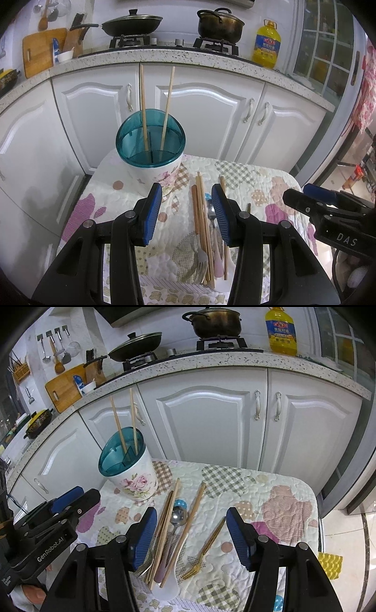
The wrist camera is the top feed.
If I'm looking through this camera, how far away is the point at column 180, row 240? 226 millimetres.
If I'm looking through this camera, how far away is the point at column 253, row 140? 604 millimetres.
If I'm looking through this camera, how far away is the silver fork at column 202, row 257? 201 millimetres.
